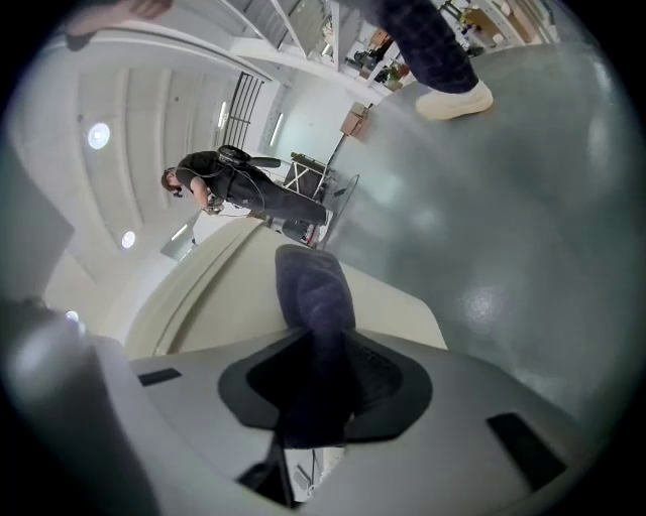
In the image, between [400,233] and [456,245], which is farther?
[400,233]

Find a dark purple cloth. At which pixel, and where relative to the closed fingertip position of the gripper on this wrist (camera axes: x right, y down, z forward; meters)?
[314, 293], offset (0.000, -0.023, 0.004)

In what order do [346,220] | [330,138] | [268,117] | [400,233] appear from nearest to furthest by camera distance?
[400,233] < [346,220] < [268,117] < [330,138]

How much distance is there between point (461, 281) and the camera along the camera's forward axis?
238 millimetres

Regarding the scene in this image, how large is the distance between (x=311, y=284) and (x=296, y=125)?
230.70 inches

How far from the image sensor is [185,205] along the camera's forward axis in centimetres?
541.9

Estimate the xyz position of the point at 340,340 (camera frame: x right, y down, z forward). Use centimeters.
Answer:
(1.2, 6.1, 9.7)

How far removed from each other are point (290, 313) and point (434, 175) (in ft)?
1.829

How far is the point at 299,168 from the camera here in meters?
2.277

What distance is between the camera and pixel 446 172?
346 mm

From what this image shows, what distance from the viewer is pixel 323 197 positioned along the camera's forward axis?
287.3 cm

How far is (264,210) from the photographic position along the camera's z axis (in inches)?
47.09

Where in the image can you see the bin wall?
(223, 293)

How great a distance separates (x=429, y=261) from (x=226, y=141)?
613.0 cm

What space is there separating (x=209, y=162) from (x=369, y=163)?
127.8cm

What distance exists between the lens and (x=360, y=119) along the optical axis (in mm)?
1929

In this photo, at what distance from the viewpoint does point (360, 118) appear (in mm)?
1916

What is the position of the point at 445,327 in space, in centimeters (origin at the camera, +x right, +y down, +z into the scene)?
(23.7, 14.5, 23.1)

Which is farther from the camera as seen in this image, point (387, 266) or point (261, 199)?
point (261, 199)
